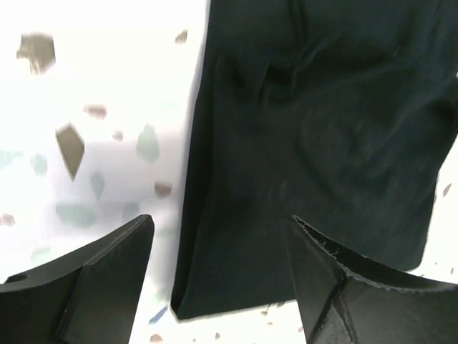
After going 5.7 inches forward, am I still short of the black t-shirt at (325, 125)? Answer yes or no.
No.
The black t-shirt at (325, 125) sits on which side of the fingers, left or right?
Right.
